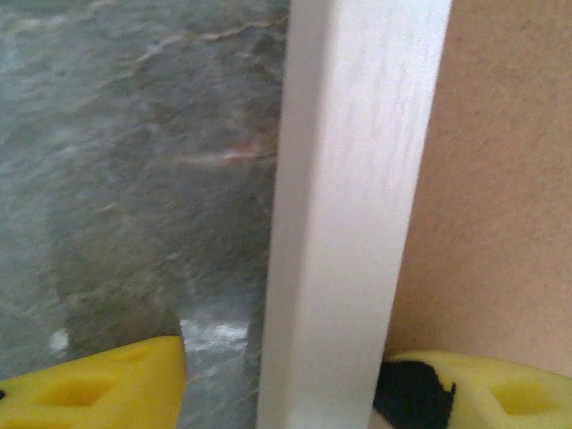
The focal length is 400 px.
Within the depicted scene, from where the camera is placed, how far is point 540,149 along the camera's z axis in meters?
0.10

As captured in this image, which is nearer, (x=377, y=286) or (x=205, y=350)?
(x=377, y=286)

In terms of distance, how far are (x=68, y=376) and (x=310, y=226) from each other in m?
0.05

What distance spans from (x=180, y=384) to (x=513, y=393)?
70 mm

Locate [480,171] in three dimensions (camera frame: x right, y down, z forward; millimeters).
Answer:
(46, -10, 94)

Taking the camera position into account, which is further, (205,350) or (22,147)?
(205,350)

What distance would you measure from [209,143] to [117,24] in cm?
2.6

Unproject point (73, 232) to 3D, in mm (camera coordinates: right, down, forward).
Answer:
(-43, 4, 79)

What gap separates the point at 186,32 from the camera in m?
0.07

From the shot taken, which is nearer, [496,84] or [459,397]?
[459,397]

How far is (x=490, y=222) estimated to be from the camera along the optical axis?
0.10 m

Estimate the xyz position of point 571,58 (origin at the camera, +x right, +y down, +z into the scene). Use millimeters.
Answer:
(65, -36, 88)

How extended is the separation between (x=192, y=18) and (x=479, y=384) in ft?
0.27

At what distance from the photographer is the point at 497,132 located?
91 millimetres

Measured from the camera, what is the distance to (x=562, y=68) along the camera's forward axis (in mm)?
89

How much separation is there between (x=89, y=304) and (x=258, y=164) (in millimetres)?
48

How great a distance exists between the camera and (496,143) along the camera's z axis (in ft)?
0.30

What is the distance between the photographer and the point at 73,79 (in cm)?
7.0

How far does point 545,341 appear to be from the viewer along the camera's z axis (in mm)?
118

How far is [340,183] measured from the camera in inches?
2.38

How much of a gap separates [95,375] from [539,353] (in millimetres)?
122
